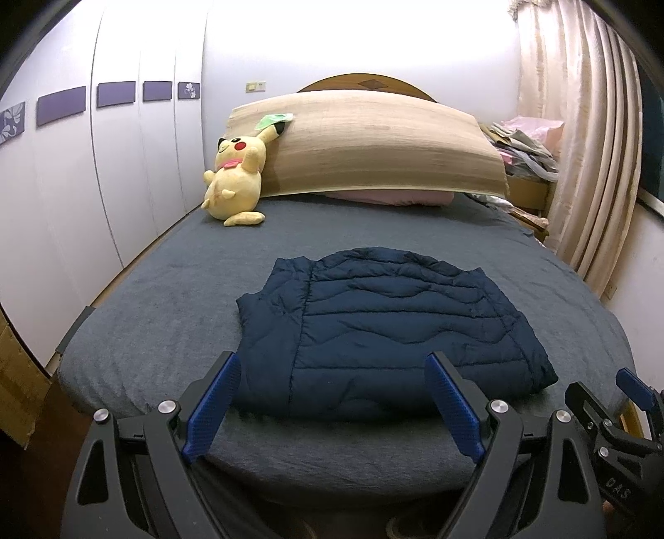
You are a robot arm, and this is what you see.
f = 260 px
Give the pixel coordinates of a yellow plush toy. Answer: (237, 178)
From this vantage point, how far off is the tan woven mat near (386, 153)? No need to be exact. Answer: 803 mm.
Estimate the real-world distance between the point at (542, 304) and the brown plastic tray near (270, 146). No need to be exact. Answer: Not in frame.
Give the pixel coordinates of the navy quilted jacket. Answer: (389, 327)
Is a pink pillow visible? (yes/no) Answer: Yes.
What's the depth to the point at (155, 141)? No need to be exact. Answer: 1140 mm.
